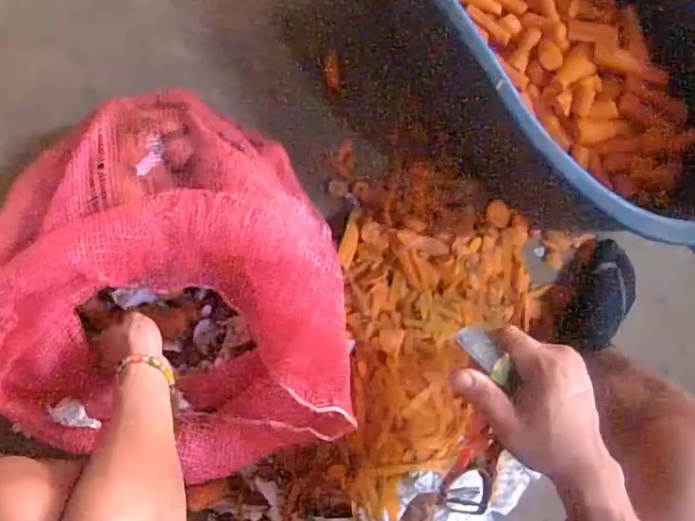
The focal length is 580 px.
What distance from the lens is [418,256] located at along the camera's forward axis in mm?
810

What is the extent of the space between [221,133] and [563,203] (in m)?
0.548

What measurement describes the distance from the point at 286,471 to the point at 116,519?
0.449 meters

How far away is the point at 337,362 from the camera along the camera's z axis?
61.9 cm

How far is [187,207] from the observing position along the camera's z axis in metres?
0.592

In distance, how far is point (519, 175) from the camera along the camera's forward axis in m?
0.888

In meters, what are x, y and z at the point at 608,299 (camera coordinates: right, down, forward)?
(0.423, 0.047, 0.858)

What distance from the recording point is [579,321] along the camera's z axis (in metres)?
0.855

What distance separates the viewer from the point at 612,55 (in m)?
0.841

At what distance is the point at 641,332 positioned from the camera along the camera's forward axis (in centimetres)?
98.2

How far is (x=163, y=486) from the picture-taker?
1.329 feet

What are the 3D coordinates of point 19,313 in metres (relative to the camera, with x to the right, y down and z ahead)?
(-0.374, 0.054, 0.586)

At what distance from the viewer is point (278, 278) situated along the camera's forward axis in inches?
23.16

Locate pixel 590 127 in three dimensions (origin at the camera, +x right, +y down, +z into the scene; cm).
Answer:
(38.2, -21.1, 82.3)
